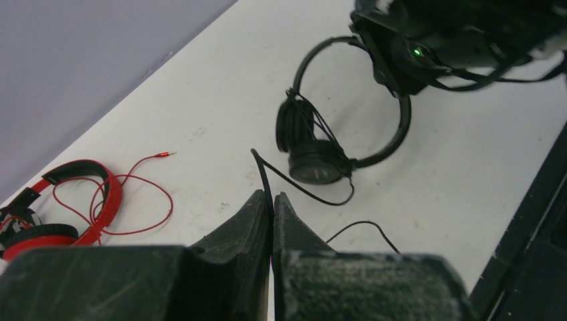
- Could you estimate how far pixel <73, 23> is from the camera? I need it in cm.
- Approx. 48.0 cm.
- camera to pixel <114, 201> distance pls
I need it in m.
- Approx. 0.476 m.
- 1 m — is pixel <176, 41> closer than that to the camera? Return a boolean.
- True
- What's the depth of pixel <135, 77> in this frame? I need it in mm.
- Approx. 622 mm.
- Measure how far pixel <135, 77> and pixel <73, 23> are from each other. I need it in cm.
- Approx. 15.4 cm.
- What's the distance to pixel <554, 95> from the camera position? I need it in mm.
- Approx. 477 mm.
